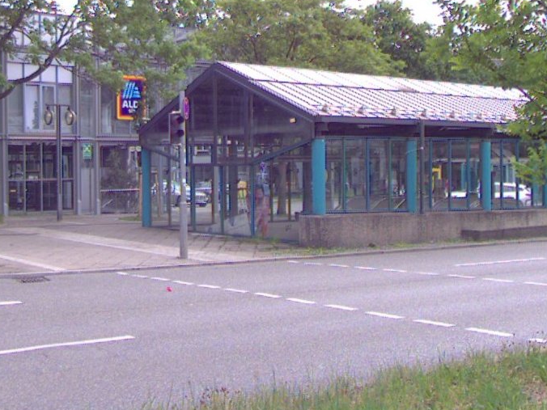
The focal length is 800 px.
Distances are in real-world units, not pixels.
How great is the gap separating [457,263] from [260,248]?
4.26 meters

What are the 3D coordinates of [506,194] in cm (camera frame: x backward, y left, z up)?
(-2572, -705, 33)

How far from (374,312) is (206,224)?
1363 cm

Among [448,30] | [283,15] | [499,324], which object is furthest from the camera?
[283,15]

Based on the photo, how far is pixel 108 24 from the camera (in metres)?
25.5

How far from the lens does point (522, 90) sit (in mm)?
5398

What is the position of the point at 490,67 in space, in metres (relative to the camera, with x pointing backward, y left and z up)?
(-4.89, -1.26, 0.79)

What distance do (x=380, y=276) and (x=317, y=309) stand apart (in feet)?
11.7

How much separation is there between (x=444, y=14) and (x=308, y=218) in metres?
13.9

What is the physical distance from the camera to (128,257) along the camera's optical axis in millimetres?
15155

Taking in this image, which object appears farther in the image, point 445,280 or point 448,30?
point 445,280

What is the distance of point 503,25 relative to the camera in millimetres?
5651

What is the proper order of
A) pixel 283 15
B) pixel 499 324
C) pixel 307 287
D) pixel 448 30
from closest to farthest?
pixel 448 30, pixel 499 324, pixel 307 287, pixel 283 15

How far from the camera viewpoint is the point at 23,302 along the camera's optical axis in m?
9.53

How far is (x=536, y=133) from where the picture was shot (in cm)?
506

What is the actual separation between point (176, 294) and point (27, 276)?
147 inches

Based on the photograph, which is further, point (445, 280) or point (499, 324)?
point (445, 280)

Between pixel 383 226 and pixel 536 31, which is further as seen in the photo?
pixel 383 226

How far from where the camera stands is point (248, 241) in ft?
60.7

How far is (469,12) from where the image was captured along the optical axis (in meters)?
4.92

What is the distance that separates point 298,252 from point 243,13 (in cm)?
1679

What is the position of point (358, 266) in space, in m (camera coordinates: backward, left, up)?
(-14.16, -1.41, -1.01)

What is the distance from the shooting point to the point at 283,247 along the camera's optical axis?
57.5ft
